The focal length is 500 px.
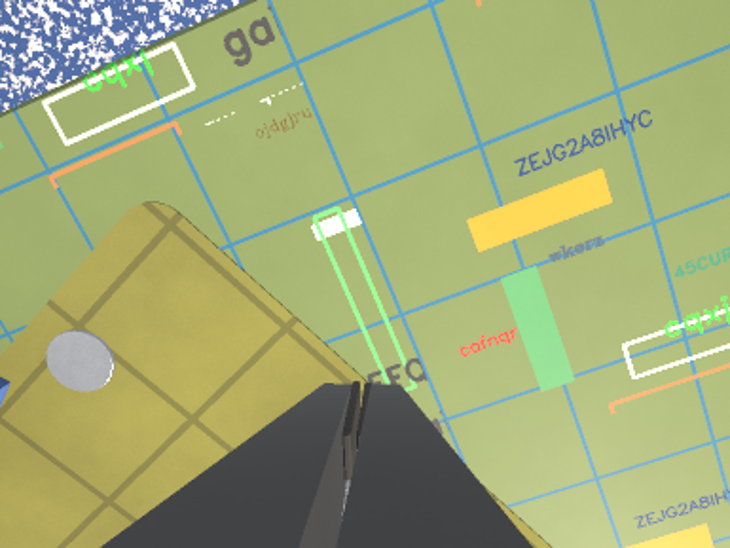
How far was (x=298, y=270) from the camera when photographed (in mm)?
190

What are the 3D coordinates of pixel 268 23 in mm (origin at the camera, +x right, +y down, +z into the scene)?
(-32, -83, 164)

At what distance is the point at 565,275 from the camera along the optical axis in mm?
183

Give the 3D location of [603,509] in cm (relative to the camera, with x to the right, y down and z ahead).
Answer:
(10.1, 9.9, 21.3)

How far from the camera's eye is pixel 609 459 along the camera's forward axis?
0.675 ft

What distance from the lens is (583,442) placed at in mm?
204

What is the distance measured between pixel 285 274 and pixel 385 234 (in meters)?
0.041

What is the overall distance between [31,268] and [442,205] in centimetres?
15.6

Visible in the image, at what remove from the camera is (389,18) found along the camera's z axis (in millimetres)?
161

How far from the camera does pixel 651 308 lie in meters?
0.185

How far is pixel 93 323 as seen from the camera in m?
0.201

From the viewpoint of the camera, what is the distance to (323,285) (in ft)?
0.626
